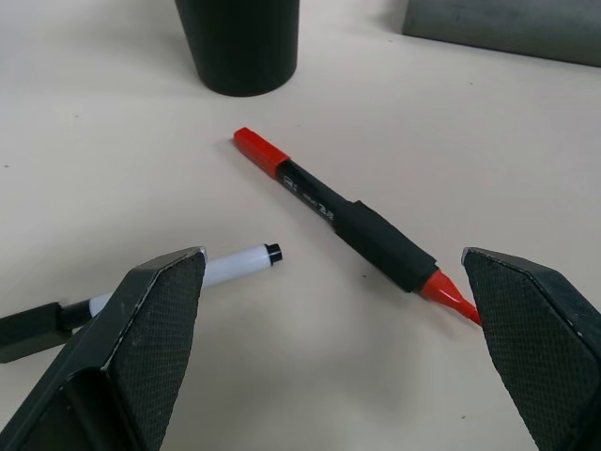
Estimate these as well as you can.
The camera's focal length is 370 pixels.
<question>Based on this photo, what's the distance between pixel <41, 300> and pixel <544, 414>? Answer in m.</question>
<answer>About 0.155m</answer>
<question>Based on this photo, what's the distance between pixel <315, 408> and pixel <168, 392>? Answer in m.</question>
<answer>About 0.055m</answer>
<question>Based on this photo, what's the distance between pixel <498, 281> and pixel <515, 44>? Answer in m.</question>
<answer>About 0.208m</answer>
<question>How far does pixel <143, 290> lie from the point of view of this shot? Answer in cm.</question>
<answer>About 6.9cm</answer>
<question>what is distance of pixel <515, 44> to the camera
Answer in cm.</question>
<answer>About 22.7cm</answer>
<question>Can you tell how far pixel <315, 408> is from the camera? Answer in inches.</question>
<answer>About 4.4in</answer>
